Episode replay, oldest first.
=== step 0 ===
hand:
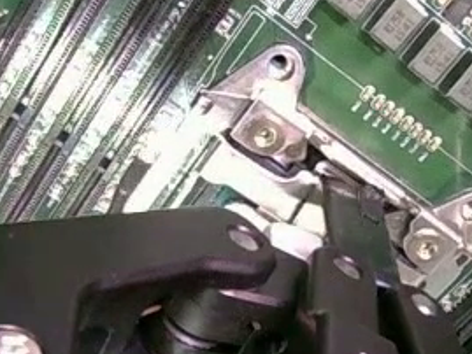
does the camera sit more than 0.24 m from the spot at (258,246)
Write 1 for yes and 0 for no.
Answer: 0
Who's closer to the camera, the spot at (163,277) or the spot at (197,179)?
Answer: The spot at (163,277)
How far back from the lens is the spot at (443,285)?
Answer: 0.166 m
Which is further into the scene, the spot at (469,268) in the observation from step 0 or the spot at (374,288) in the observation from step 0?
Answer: The spot at (469,268) in the observation from step 0
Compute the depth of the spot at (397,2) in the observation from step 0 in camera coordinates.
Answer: 0.136 m
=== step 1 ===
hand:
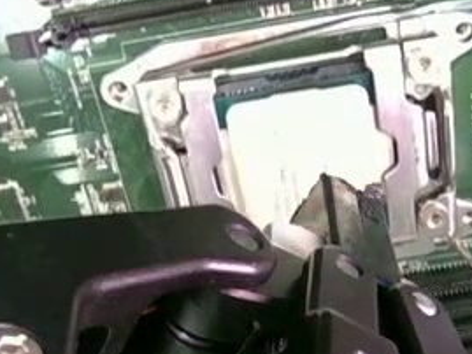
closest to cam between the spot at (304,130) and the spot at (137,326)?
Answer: The spot at (137,326)
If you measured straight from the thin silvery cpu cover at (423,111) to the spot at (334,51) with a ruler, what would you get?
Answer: 0.030 m
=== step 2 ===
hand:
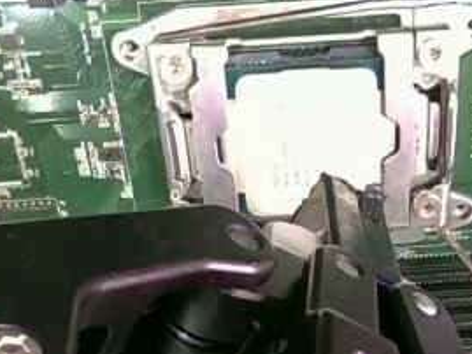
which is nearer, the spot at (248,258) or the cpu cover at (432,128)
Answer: The spot at (248,258)
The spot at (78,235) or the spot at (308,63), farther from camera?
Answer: The spot at (308,63)
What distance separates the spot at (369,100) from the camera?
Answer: 0.191 m
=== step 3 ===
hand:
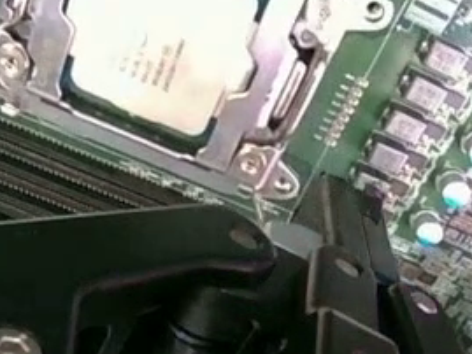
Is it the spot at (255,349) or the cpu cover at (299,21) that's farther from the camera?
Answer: The cpu cover at (299,21)
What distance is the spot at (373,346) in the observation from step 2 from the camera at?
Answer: 0.094 m
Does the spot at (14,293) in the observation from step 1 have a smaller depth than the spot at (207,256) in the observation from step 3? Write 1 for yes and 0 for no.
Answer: 1
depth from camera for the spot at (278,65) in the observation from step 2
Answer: 0.190 m
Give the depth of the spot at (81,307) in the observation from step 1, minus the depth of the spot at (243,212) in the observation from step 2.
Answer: -0.124 m
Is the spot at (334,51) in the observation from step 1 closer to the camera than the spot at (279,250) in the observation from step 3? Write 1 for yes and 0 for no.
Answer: 0
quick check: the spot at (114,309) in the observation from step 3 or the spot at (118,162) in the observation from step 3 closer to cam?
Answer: The spot at (114,309) in the observation from step 3
